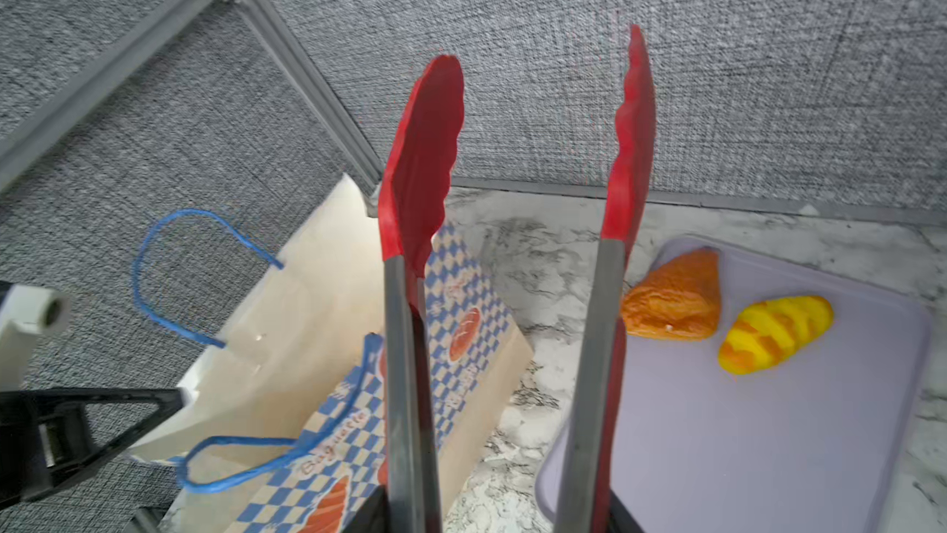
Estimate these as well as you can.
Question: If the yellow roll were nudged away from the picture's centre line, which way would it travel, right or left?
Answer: right

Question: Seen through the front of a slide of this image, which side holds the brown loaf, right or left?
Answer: right

